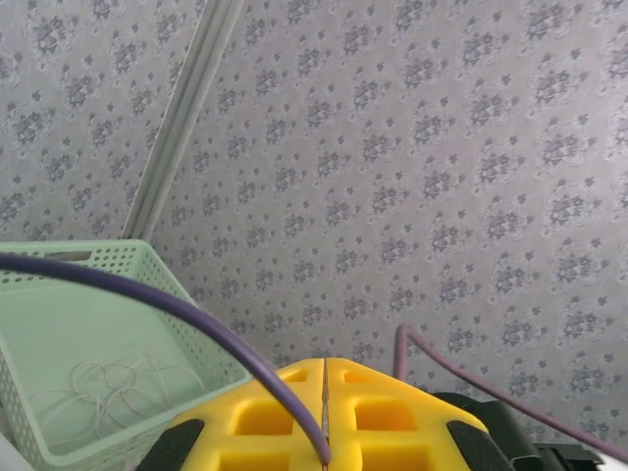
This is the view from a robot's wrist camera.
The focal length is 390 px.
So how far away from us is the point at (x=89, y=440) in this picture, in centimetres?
44.4 centimetres
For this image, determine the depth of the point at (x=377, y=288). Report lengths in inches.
26.6 inches
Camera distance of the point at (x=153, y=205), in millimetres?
809 millimetres
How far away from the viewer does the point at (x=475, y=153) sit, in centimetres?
58.1 centimetres
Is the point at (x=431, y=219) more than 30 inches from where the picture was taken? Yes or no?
no
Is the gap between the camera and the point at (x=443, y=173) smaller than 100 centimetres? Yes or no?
yes
